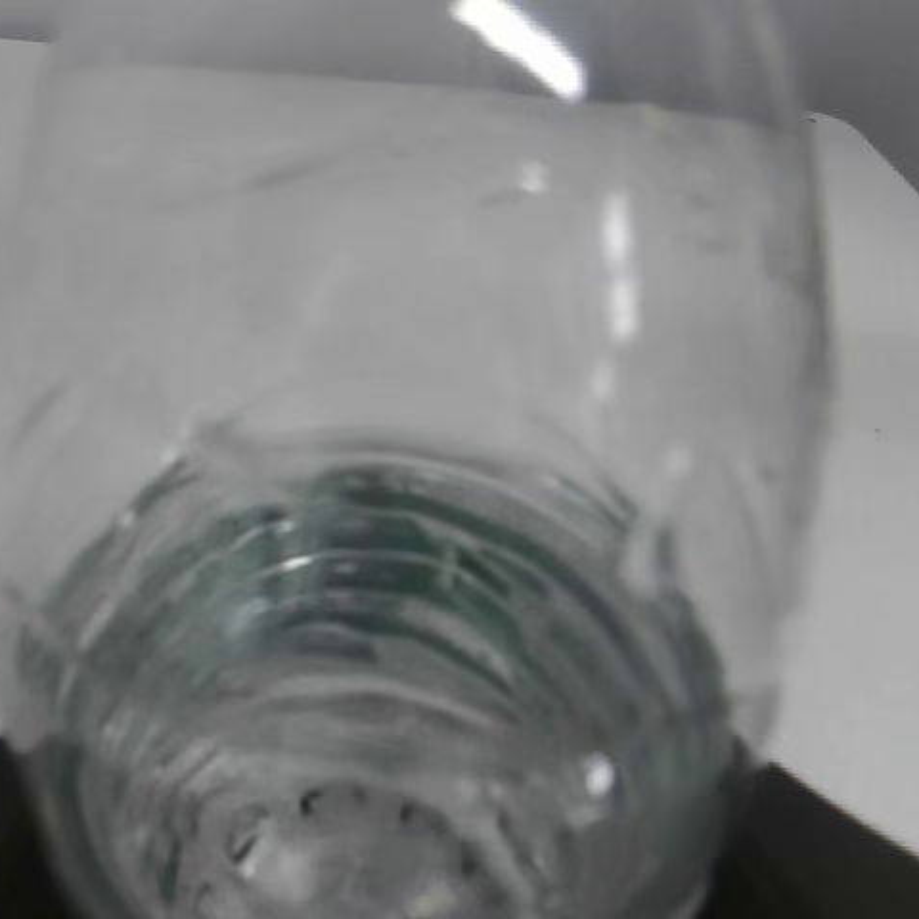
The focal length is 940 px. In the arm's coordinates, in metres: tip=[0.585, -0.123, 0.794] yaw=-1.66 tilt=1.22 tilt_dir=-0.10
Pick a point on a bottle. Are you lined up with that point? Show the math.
Bottle: pixel (397, 517)
Going straight down, the gripper lands at: (345, 902)
Offset right in the image ≈ 0.011 m
Offset up in the image ≈ 0.076 m
Image right, in the arm's axes = (cos(yaw), sin(yaw)) = (cos(-1.66), sin(-1.66)) = (-0.089, -0.996)
Image up, in the arm's axes = (-sin(yaw), cos(yaw)) = (0.996, -0.089)
Move = offset right × image right + offset up × image up = 0.011 × (-0.089, -0.996) + 0.076 × (0.996, -0.089) = (0.075, -0.018) m
Target = tip + move = (0.585, -0.123) + (0.075, -0.018) = (0.660, -0.141) m
Distance to move = √(0.075² + (-0.018)²) = 0.077 m
Lined up (within 0.02 m)? 0.077 ≥ 0.02, so no
